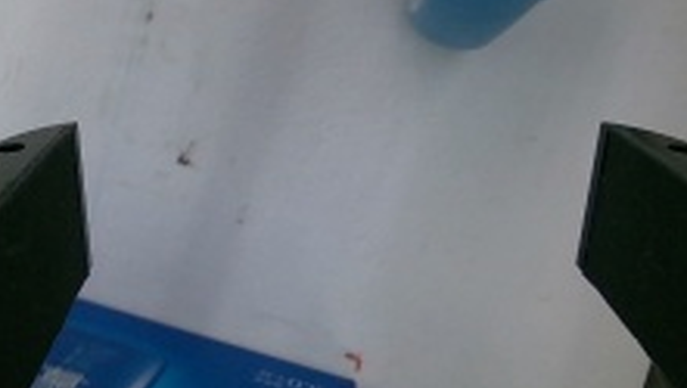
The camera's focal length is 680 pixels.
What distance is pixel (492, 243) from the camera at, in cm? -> ~35.6 centimeters
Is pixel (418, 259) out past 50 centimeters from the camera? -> no
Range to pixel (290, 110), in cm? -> ~34.2 centimeters
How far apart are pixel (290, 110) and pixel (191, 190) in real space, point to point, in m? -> ~0.066 meters
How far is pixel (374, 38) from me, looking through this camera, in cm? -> ~34.1 centimeters
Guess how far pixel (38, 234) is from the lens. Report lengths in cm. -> ~8.7 centimeters
